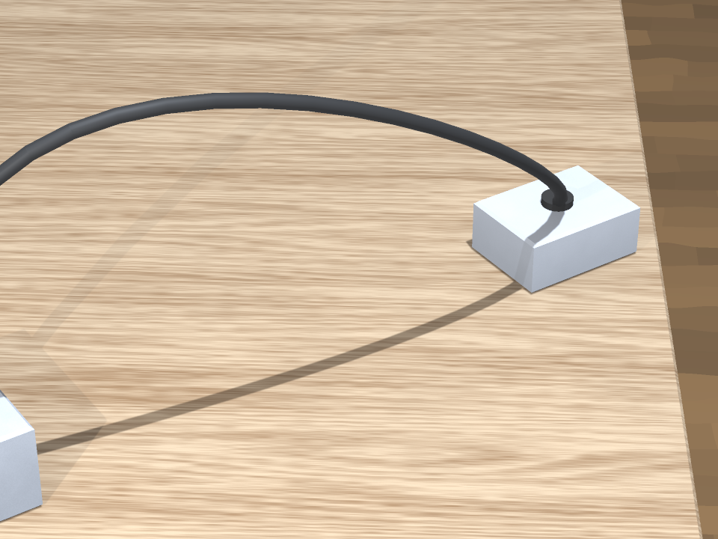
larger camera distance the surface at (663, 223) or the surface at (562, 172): The surface at (663, 223)
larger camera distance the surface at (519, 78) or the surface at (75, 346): The surface at (519, 78)
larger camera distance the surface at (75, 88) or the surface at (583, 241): The surface at (75, 88)
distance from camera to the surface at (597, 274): 1.3 metres
